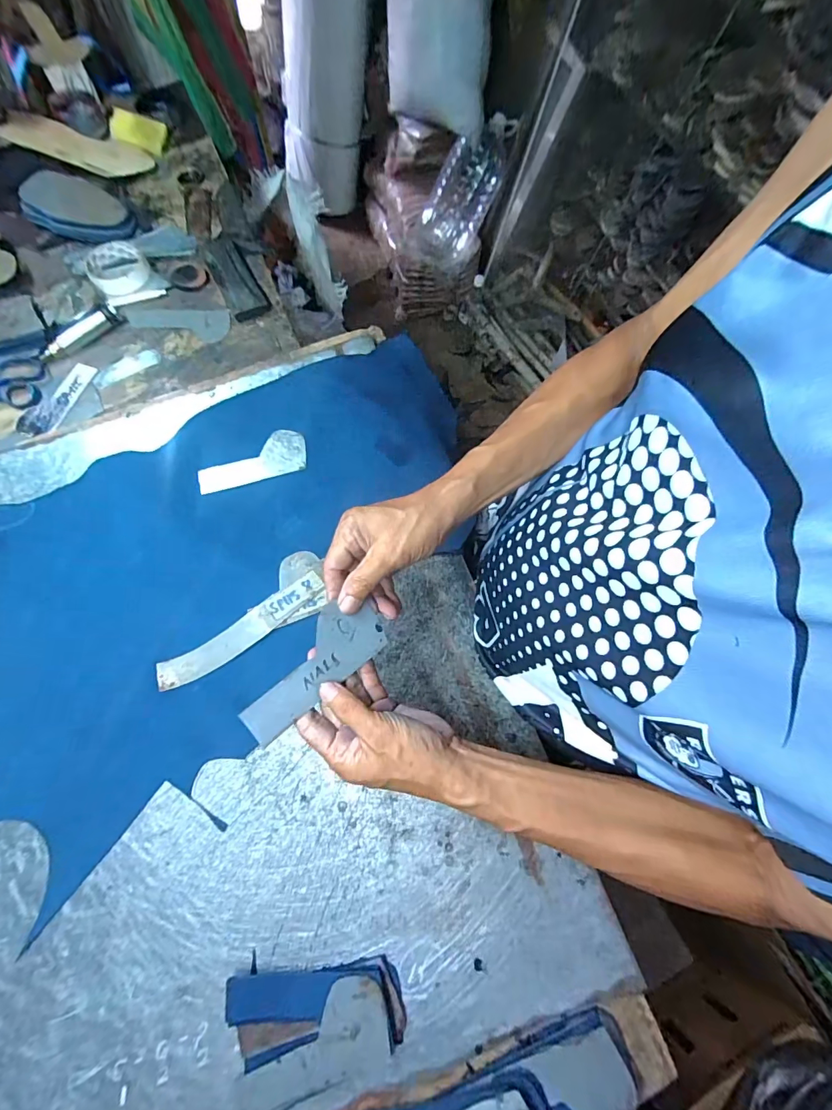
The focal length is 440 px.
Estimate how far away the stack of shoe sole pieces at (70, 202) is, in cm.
71.4
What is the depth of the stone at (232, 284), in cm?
66.7
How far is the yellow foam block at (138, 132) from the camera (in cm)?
77.7
